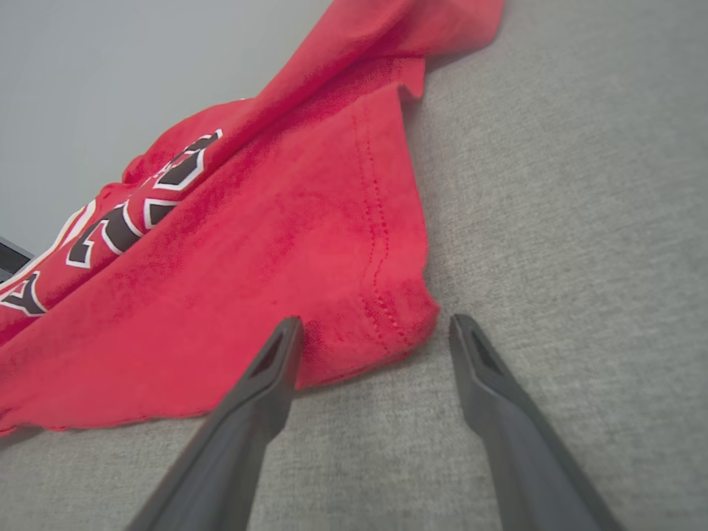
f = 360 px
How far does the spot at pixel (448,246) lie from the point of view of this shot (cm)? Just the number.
11.9
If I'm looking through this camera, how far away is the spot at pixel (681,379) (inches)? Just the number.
2.8
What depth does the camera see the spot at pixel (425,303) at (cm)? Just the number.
10.0
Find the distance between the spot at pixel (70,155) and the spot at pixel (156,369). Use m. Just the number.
0.749
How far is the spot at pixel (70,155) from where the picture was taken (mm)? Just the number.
689
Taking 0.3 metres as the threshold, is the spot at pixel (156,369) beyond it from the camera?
no
